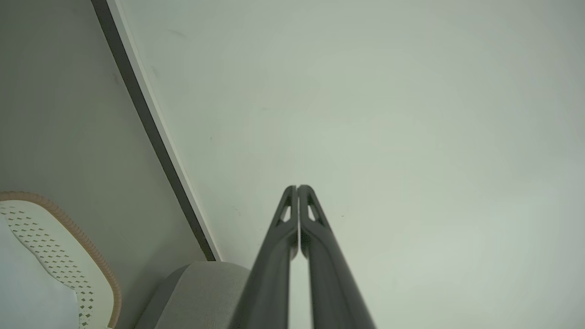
Looking at this photo, what's the depth of the spot at pixel column 94, row 225? Answer in cm. Tell me briefly. -> It's roughly 50 cm from the lens.
Tell me the distance from the viewpoint to the spot at pixel column 334, row 60. Answer in cm. Tell me briefly. -> It's roughly 55 cm from the lens.
please estimate depth for the spot at pixel column 106, row 206
Answer in cm. Tell me briefly. -> Close to 54 cm.
Of the two, the spot at pixel column 428, row 296 and the spot at pixel column 203, row 264, which one is farther back? Tell me briefly. -> Farther: the spot at pixel column 428, row 296
